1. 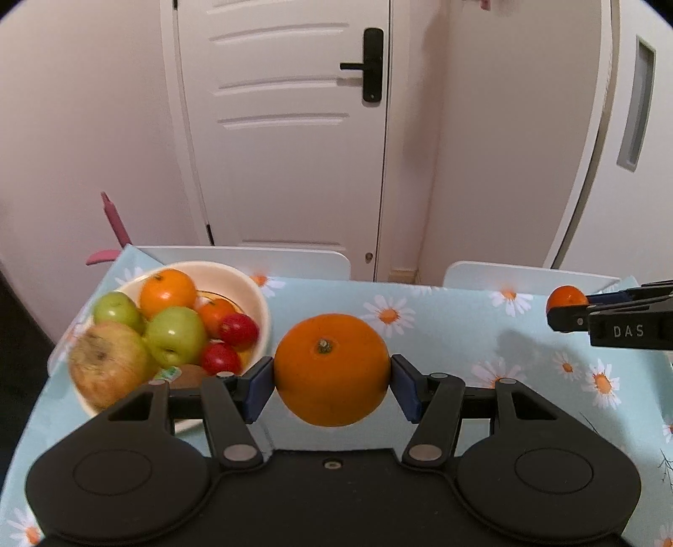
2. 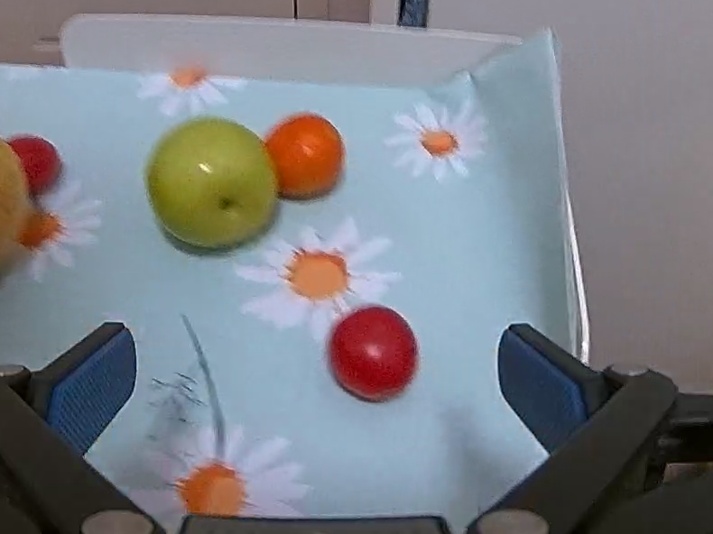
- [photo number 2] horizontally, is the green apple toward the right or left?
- Left
